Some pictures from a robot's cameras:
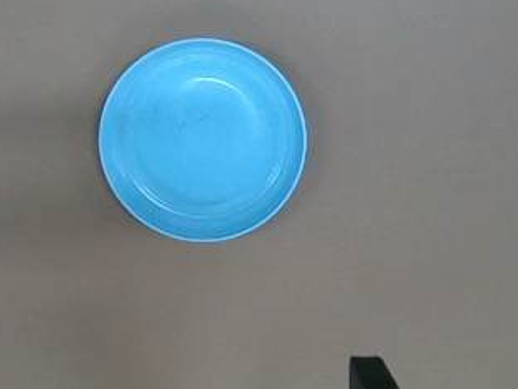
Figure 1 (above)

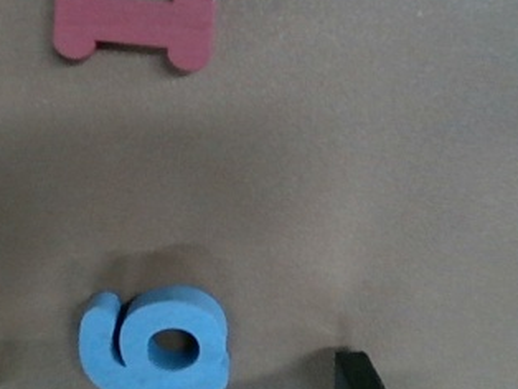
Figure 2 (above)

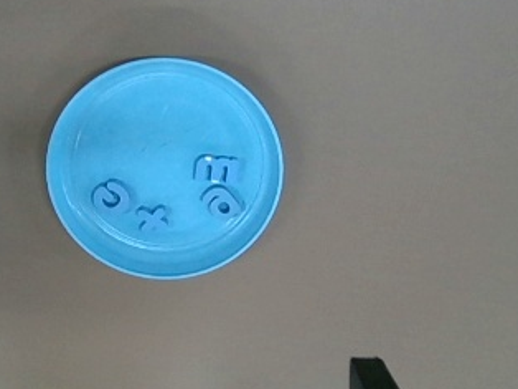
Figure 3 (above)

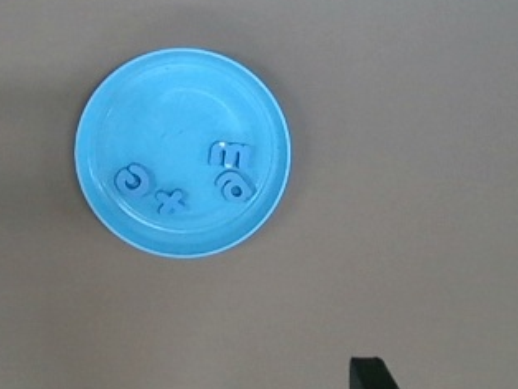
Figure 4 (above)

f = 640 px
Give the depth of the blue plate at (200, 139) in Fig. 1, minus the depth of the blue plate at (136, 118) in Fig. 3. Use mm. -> 95 mm.
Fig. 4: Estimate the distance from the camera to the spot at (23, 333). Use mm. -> Around 645 mm.
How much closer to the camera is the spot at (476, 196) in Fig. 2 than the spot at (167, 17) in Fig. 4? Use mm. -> 418 mm.
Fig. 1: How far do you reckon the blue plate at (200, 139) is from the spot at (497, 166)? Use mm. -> Around 294 mm.
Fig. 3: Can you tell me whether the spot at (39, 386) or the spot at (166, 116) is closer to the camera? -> The spot at (166, 116).
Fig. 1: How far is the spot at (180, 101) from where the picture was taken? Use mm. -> Around 611 mm.
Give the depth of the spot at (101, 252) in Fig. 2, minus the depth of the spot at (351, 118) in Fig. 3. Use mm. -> -407 mm.
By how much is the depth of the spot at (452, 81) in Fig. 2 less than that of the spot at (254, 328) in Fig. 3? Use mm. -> 486 mm.
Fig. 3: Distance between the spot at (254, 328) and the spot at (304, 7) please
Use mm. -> Around 303 mm.
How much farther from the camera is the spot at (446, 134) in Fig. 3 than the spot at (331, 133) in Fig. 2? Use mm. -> 427 mm.
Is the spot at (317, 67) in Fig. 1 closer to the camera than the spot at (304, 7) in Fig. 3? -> No.
